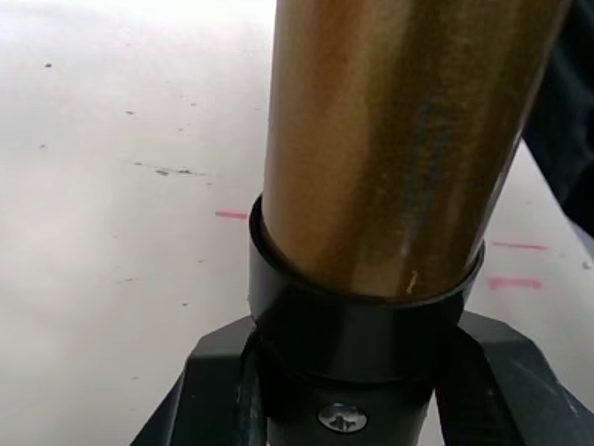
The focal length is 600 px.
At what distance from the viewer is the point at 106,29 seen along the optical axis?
270mm

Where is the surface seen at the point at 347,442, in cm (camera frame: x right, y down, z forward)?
(0.7, 3.2, 8.5)

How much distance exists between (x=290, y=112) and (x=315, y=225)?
13mm

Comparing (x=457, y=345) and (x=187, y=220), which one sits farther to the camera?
(x=187, y=220)

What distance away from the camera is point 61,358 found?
13.9 centimetres

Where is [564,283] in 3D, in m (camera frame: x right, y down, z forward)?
(0.087, 0.020, 0.195)

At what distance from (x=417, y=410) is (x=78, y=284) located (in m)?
0.105

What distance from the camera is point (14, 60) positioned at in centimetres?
23.8

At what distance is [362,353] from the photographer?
0.075 m

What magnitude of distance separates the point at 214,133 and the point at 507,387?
0.171 metres

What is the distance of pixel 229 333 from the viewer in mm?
84

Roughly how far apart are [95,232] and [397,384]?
0.393 feet

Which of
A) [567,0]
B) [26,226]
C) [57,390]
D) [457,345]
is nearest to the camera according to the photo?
[567,0]

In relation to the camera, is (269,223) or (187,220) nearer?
(269,223)

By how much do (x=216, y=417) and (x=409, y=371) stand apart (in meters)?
0.028

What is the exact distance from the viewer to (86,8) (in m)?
0.282

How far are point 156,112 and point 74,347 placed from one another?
110 mm

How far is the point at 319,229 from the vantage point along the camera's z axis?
0.226 ft

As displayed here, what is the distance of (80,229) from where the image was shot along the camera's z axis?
17.4 cm

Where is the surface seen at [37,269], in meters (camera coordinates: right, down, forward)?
(-0.070, 0.012, 0.160)

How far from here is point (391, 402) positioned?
0.080m

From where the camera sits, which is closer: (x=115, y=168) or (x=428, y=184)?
(x=428, y=184)

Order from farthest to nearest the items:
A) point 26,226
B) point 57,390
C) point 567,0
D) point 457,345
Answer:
point 26,226
point 57,390
point 457,345
point 567,0
